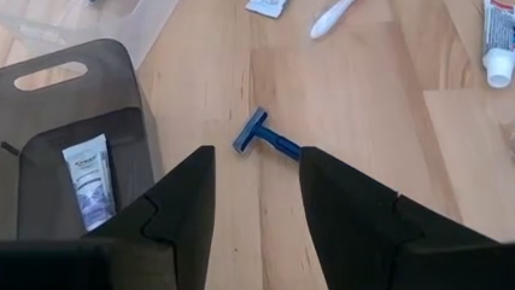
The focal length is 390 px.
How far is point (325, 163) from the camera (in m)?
0.09
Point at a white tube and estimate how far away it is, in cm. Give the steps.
Location: (89, 181)
Opposite edges: (74, 188), (110, 178)
Span in the image = √((110 - 74)² + (188 - 178)²) = 37 px
True span ≈ 2.7 cm
Distance from the camera = focal length × true span / span in the image = 390 × 2.7 / 37 = 28.5 cm
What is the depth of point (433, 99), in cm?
31.3
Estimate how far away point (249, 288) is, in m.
0.26
